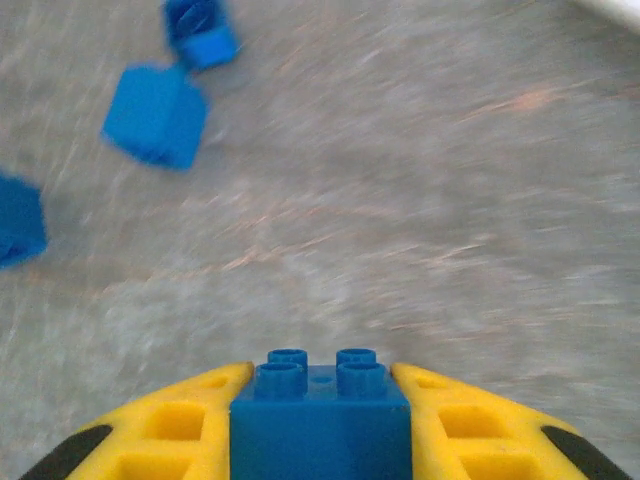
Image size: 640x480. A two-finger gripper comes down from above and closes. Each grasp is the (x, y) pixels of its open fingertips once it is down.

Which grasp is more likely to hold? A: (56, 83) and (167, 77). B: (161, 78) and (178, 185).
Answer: B

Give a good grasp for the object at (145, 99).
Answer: [[117, 164], [223, 93]]

